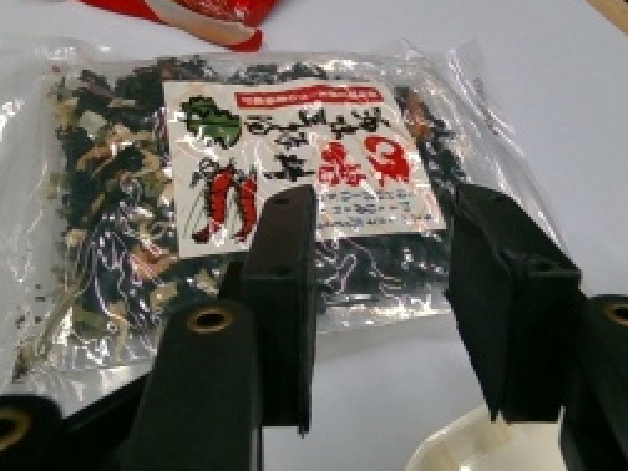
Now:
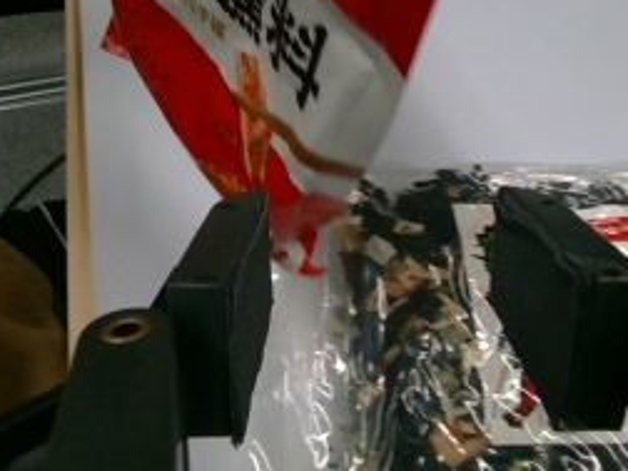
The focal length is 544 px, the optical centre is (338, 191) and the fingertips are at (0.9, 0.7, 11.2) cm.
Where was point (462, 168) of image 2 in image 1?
[181, 57]
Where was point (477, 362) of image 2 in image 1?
[173, 198]
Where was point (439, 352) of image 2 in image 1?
[139, 194]
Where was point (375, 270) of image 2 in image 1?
[85, 137]
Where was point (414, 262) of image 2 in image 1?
[123, 128]
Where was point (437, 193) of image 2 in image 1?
[153, 75]
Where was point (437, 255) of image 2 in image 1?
[145, 121]
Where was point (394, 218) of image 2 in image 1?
[110, 96]
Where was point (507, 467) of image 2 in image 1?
[194, 273]
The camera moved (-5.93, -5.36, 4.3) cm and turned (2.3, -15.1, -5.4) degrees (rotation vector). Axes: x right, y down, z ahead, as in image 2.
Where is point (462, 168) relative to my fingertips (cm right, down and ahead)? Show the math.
Same point in image 1: (181, 57)
Lens distortion: small
Corrected for the turn = (181, 57) rotated by (-2.3, 15.1, 5.4) degrees = (341, 78)
Parallax in x = 341 − 462 = -121 px
Pixels from centre = 341 − 338 = 3 px
Depth = (focal length × move right − pixels from centre × move ahead) / parallax = (544 × (-5.93) − 3 × 4.3) / (-121) = (-3225.92 − 12.9) / (-121) = -3238.82 / (-121) = 26.8 cm
Right of the camera = (x − centre x) × depth / focal length = (462 − 338) × 26.8 / 544 = 6.1 cm
Down from the camera = (y − centre y) × depth / focal length = (168 − 191) × 26.8 / 544 = -1.1 cm
From the fingertips = (right, down, depth) − fingertips = (6.1, -1.1, 26.8) − (0.9, 0.7, 11.2) = (5.2, -1.8, 15.6) cm
Between the fingers? no
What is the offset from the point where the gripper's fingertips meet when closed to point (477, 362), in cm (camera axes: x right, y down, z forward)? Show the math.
Same point in image 1: (173, 198)
Lens distortion: small
Corrected for the turn = (173, 198) rotated by (-2.3, 15.1, 5.4) degrees = (320, 211)
Parallax in x = 320 − 477 = -157 px
Pixels from centre = 320 − 338 = -18 px
Depth = (focal length × move right − pixels from centre × move ahead) / parallax = (544 × (-5.93) − (-18) × 4.3) / (-157) = (-3225.92 − (-77.4)) / (-157) = -3148.52 / (-157) = 20.1 cm
Right of the camera = (x − centre x) × depth / focal length = (477 − 338) × 20.1 / 544 = 5.1 cm
Down from the camera = (y − centre y) × depth / focal length = (362 − 191) × 20.1 / 544 = 6.3 cm
From the fingertips = (right, down, depth) − fingertips = (5.1, 6.3, 20.1) − (0.9, 0.7, 11.2) = (4.2, 5.6, 8.9) cm
Between the fingers? no
